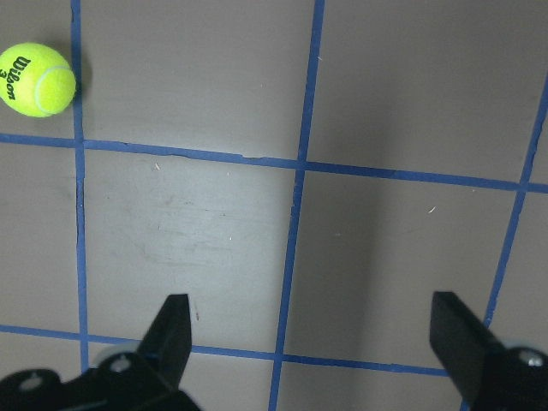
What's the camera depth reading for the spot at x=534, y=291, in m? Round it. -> Depth: 0.46 metres.
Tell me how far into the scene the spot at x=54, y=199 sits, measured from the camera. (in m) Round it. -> Estimated at 0.44 metres.
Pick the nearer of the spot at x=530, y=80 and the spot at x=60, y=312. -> The spot at x=530, y=80, by the look of it.
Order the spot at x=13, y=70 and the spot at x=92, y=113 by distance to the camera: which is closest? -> Looks like the spot at x=13, y=70.
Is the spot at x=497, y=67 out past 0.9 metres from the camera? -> No.
